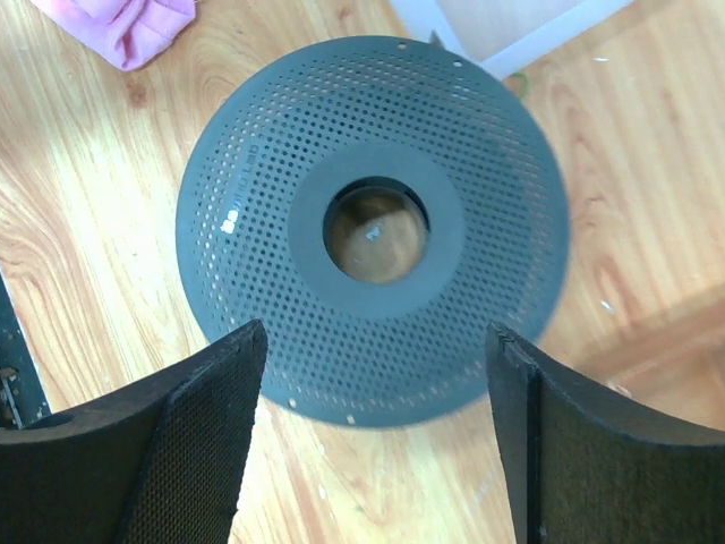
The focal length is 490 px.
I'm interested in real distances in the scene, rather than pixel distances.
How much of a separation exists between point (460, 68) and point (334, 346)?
15.6 centimetres

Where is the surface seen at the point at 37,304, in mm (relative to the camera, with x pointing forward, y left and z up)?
(314, 200, -20)

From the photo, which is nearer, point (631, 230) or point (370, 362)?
point (370, 362)

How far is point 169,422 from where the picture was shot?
87 millimetres

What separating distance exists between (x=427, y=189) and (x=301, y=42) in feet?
0.480

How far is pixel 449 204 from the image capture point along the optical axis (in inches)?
9.69

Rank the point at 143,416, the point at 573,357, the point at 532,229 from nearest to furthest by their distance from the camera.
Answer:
1. the point at 143,416
2. the point at 532,229
3. the point at 573,357

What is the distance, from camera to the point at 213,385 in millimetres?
106

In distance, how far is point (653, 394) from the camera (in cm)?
30.3

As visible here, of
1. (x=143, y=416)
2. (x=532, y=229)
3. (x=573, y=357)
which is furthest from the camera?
(x=573, y=357)

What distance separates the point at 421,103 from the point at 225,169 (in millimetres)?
104

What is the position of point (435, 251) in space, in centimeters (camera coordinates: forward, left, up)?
(24.5, -3.7, 1.1)

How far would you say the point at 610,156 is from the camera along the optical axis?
1.021 ft

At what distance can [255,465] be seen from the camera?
12.19 inches

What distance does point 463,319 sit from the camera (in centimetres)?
24.4

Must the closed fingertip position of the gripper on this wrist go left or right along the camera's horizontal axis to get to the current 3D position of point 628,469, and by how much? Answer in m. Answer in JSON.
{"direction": "right", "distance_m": 0.028}

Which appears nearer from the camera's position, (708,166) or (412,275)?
(412,275)

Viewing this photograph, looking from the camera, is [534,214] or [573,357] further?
[573,357]

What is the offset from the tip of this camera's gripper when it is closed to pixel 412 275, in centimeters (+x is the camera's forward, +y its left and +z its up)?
(9.6, -2.1, 1.7)

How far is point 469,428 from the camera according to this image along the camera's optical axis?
0.308 metres

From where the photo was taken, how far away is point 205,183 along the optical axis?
0.246 metres

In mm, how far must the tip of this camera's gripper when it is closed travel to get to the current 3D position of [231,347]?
46

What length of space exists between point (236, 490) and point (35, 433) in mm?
66

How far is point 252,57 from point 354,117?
0.112 metres

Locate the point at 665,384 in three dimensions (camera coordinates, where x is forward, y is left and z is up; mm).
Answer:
(303, -198, -74)

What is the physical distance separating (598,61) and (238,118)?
23.8 cm

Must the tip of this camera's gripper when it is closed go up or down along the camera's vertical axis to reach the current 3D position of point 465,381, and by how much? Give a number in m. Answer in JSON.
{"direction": "down", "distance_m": 0.036}
